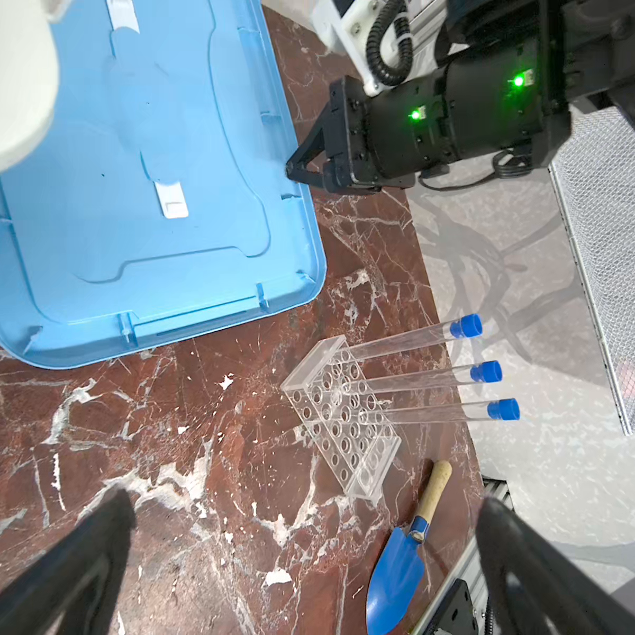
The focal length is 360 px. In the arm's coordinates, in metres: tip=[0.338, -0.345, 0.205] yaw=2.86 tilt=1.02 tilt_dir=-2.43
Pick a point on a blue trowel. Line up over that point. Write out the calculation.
Blue trowel: at (398, 572)
Spot straight below the gripper: (99, 478)
Gap right in the image: about 0.309 m
Gap up in the image: about -0.104 m
Image right, in the arm's axes = (cos(yaw), sin(yaw)) = (cos(2.86), sin(2.86)) = (-0.961, 0.278)
Image up, in the arm's axes = (-sin(yaw), cos(yaw)) = (-0.278, -0.961)
Move = gap right * image right + gap up * image up = 0.309 * (-0.961, 0.278) + (-0.104) * (-0.278, -0.961) = (-0.268, 0.186) m
Target = tip + move = (0.338, -0.345) + (-0.268, 0.186) = (0.070, -0.159) m
Distance to move = sqrt((-0.268)^2 + 0.186^2) = 0.326 m
Lined up already (within 0.02 m)? 0.326 >= 0.02, so no
